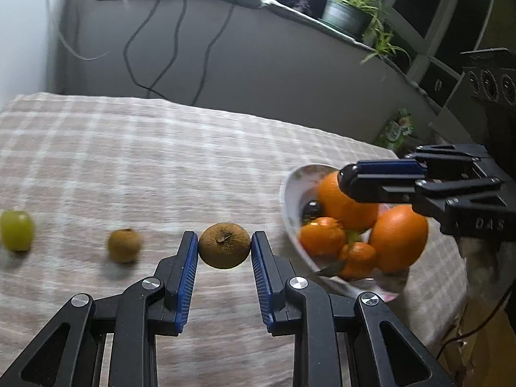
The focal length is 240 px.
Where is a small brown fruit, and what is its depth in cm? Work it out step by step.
Position in the image: (224, 247)
Opposite edges: (223, 269), (225, 223)
Size in pixels = sqrt((225 - 223)^2 + (269 - 223)^2) = 46 px
Real size ≈ 2.4 cm
Distance = focal length * real size / size in pixels = 240 * 2.4 / 46 = 12.5 cm
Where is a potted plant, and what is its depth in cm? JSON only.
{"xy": [350, 12], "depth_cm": 53.7}
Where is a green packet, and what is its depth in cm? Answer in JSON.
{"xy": [400, 126], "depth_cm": 79.0}
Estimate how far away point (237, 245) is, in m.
0.116
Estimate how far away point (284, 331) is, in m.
0.067
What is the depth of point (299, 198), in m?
0.241
